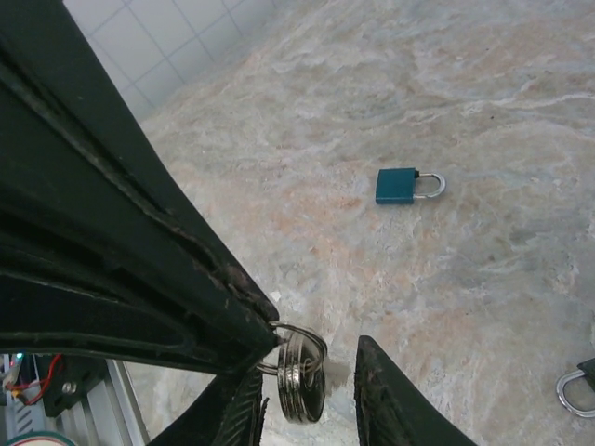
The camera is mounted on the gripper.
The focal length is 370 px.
The left/right gap between the gripper fingers and the teal padlock at pixel column 404, row 184 measures 0.091m to the right.
The camera sees the teal padlock at pixel column 404, row 184 at a depth of 0.338m.
